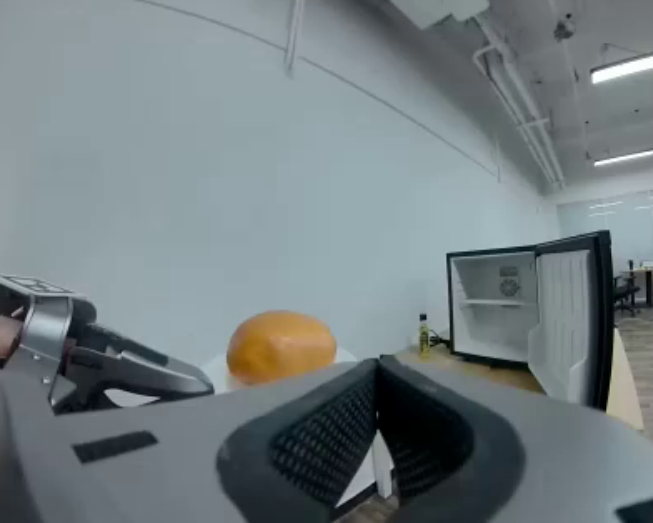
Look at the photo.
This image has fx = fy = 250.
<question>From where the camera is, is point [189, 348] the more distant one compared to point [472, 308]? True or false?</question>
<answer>False.</answer>
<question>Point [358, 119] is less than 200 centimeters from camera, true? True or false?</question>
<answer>True.</answer>
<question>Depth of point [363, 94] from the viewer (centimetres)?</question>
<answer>113.9</answer>
